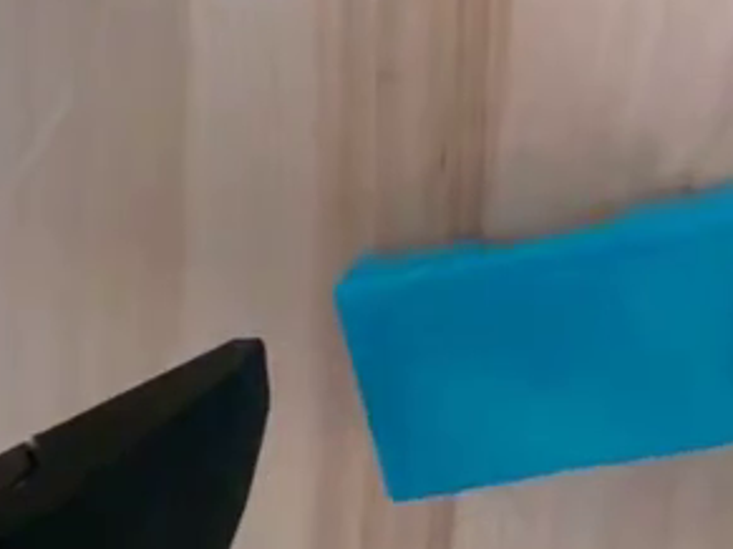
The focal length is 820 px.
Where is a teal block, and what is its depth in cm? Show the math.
Position in the image: (570, 341)
Endpoints: (555, 235), (601, 464)
Size in pixels = sqrt((601 - 555)^2 + (464 - 235)^2) = 234 px
Real size ≈ 3.4 cm
Depth = focal length * real size / size in pixels = 820 * 3.4 / 234 = 11.9 cm
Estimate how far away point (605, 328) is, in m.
0.112
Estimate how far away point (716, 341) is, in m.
0.113
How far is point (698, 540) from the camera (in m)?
0.139
